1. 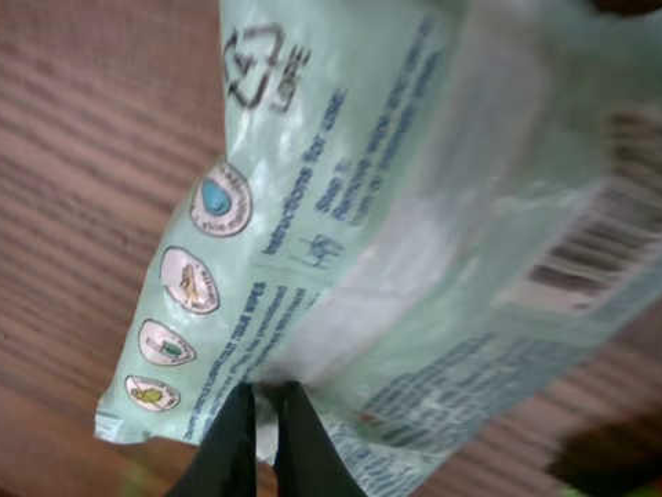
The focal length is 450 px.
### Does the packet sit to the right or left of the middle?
Right.

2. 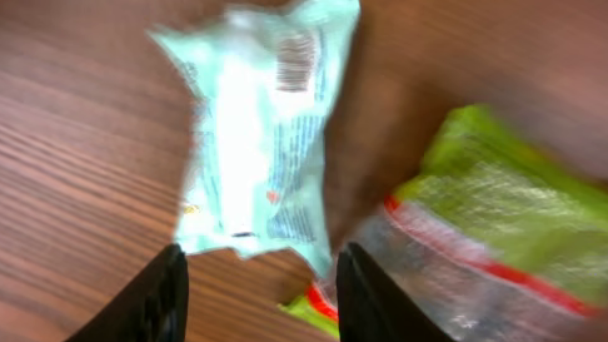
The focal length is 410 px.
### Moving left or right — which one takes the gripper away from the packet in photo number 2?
Left.

